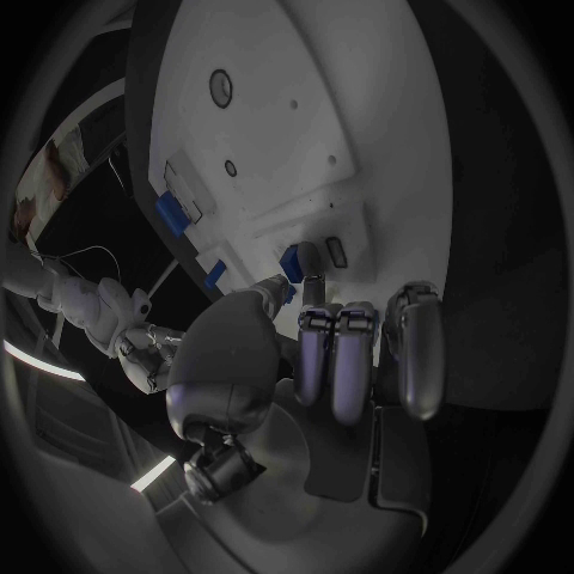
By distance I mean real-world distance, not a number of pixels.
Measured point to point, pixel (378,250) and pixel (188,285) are 169.9 cm apart.
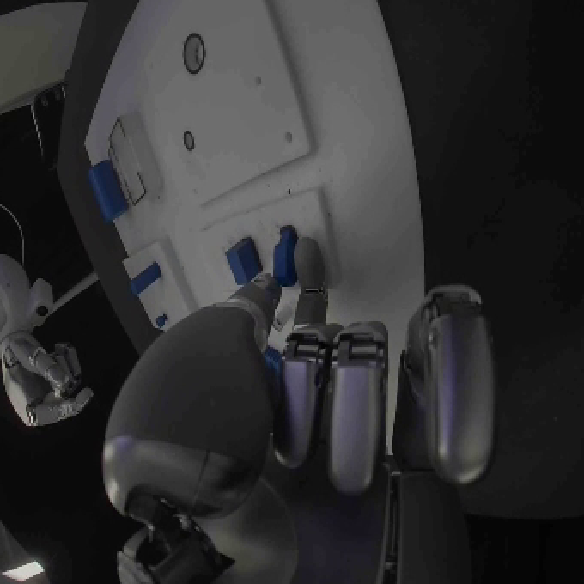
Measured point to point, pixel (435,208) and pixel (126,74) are 27.9 cm apart.
